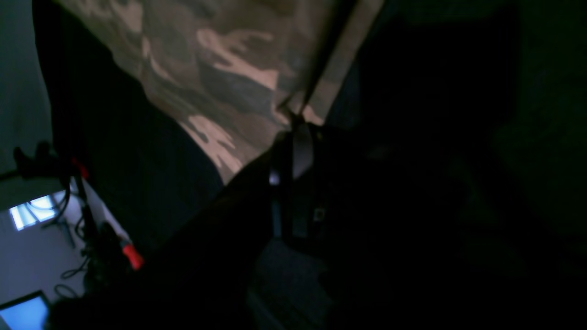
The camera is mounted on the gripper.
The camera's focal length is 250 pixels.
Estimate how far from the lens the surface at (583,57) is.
1.8 in.
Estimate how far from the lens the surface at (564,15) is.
1.8 in.
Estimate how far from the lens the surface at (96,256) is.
19.6 in.
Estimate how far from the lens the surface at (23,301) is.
24.9 in.
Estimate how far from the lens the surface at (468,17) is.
2.2 in.
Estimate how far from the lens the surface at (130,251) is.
16.3 in.
